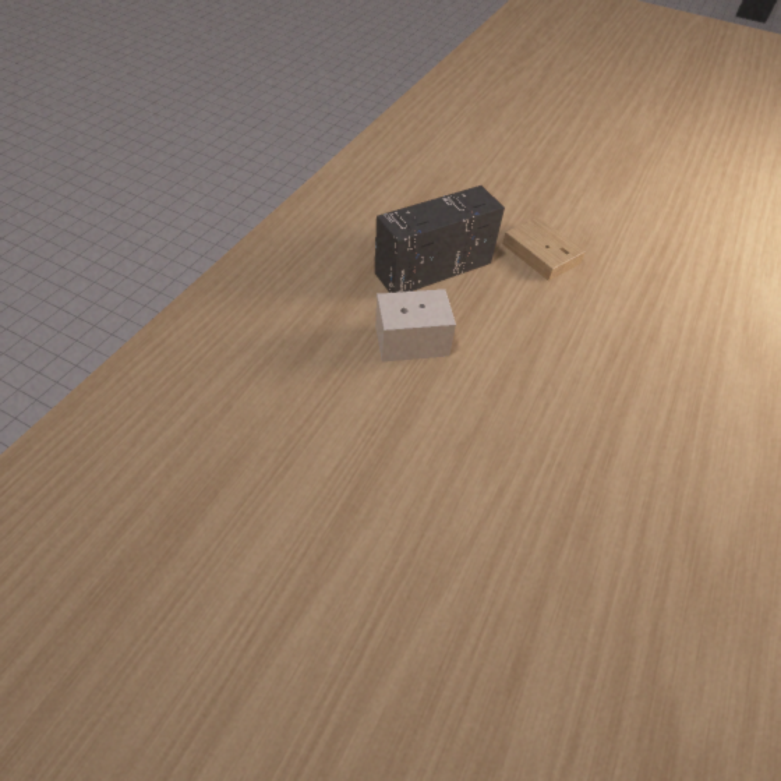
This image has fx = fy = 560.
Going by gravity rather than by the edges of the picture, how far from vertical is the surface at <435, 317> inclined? roughly 90°
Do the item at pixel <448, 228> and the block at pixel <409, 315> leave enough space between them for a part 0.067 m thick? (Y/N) N
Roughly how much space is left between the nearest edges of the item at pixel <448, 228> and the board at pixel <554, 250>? roughly 0.030 m
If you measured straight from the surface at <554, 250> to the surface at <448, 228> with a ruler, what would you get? roughly 0.135 m
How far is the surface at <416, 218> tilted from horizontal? roughly 0°
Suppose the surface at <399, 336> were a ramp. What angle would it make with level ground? roughly 90°
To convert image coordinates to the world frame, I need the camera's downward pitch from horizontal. roughly 53°
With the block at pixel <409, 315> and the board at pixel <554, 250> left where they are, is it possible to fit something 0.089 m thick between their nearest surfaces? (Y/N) Y
